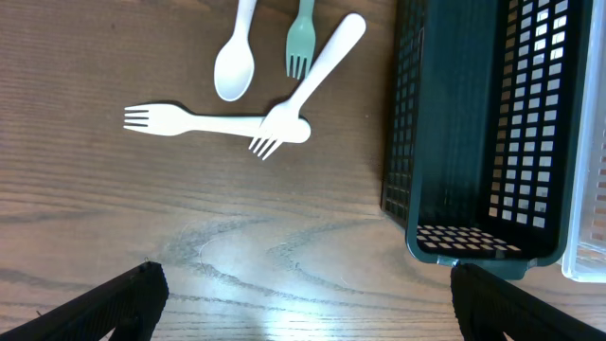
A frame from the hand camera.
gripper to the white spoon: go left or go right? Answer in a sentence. From the hand's current position, the white spoon is to the left.
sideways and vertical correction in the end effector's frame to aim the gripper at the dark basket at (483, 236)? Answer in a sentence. Aligning the claw with the dark basket at (483, 236) in the gripper frame takes 15.7 cm right and 9.7 cm down.
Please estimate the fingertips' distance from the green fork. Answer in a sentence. The green fork lies roughly 23.4 cm from the fingertips.
